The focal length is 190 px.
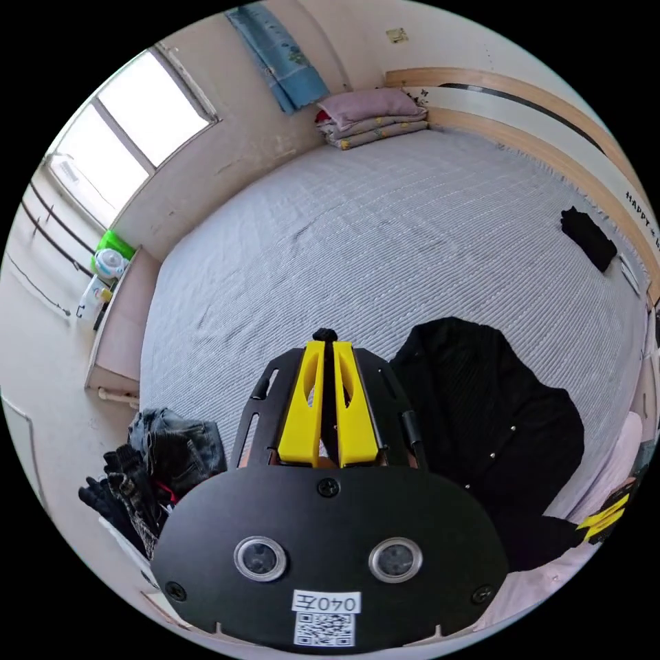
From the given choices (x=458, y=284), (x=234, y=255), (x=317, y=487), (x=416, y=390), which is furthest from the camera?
(x=234, y=255)

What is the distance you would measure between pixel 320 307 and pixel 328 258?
0.472 ft

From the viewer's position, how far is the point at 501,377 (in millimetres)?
225

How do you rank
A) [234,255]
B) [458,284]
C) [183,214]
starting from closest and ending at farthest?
[458,284] → [234,255] → [183,214]

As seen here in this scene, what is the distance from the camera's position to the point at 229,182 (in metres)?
1.006

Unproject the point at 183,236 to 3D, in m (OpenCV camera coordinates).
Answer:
(-1.185, -0.783, 1.120)

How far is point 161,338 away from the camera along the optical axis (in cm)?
64.1

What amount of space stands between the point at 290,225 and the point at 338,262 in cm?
29.9

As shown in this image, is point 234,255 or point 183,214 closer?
point 234,255

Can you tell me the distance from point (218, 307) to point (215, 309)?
0.014 meters

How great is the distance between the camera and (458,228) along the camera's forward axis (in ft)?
1.230

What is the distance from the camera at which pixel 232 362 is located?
0.435 meters

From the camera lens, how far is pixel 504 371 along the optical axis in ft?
0.741

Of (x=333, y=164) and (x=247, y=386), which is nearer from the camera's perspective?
(x=247, y=386)

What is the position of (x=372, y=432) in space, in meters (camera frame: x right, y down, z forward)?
(0.015, 0.037, 0.068)

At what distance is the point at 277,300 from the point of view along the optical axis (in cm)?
46.2

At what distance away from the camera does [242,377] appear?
0.408 m

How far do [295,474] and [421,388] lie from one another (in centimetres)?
25.7

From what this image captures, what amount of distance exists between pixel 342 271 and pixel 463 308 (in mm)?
268

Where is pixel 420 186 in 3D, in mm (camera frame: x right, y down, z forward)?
(278, -483, 478)

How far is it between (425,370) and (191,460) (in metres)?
0.494

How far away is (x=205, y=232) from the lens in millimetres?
933

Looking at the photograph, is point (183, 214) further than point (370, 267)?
Yes
